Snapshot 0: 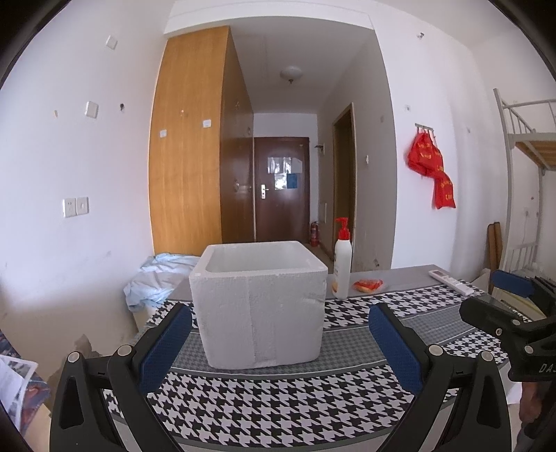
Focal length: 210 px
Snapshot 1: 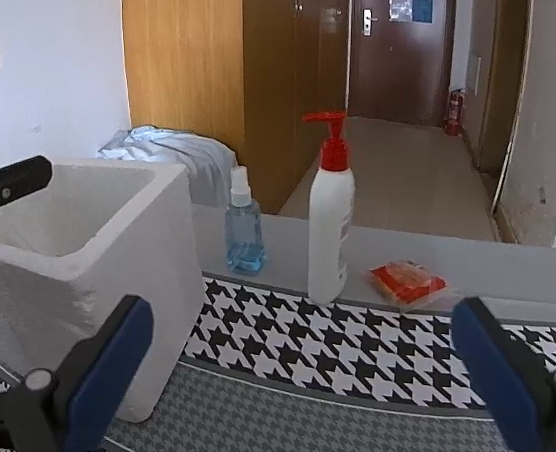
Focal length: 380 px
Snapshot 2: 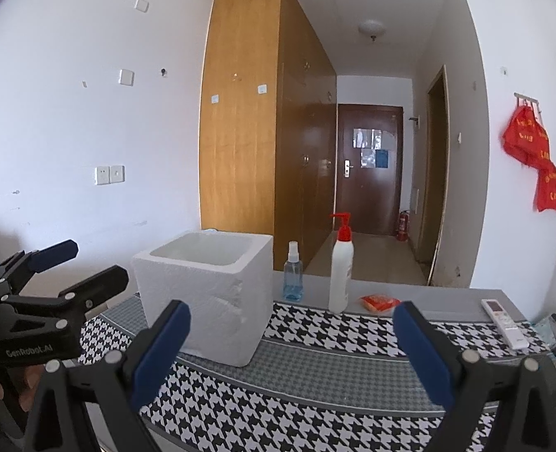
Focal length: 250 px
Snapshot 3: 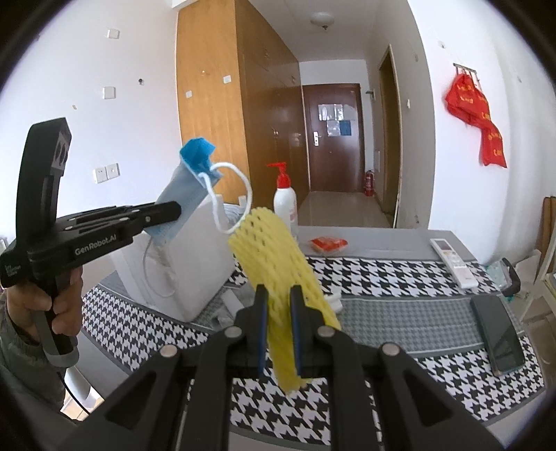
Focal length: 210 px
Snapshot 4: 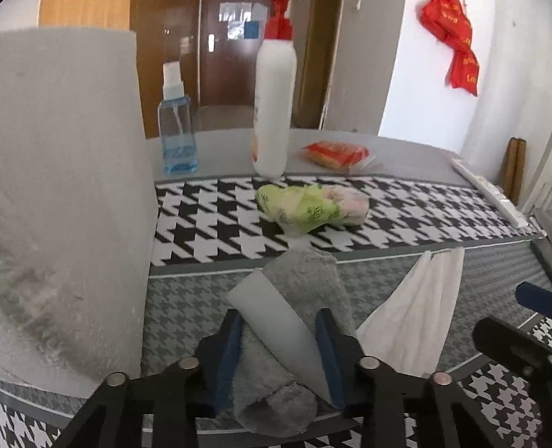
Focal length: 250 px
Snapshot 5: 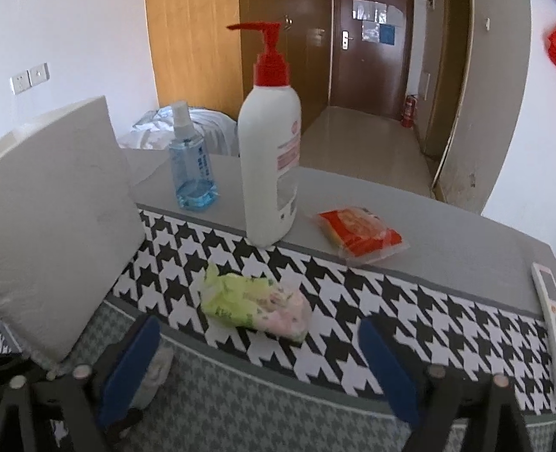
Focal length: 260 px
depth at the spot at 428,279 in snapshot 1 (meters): 0.4
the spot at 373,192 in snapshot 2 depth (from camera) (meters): 3.7
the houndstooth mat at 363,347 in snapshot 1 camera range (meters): 0.3
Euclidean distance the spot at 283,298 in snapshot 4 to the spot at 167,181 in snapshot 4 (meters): 0.2
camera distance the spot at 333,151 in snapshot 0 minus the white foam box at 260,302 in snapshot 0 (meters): 2.5
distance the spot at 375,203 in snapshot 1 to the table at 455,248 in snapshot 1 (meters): 1.7
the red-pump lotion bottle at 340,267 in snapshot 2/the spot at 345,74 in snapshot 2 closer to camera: red-pump lotion bottle at 340,267 in snapshot 2
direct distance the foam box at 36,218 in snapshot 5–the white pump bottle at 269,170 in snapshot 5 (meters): 0.2
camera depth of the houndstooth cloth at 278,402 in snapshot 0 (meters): 0.2
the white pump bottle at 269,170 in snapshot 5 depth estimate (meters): 0.2
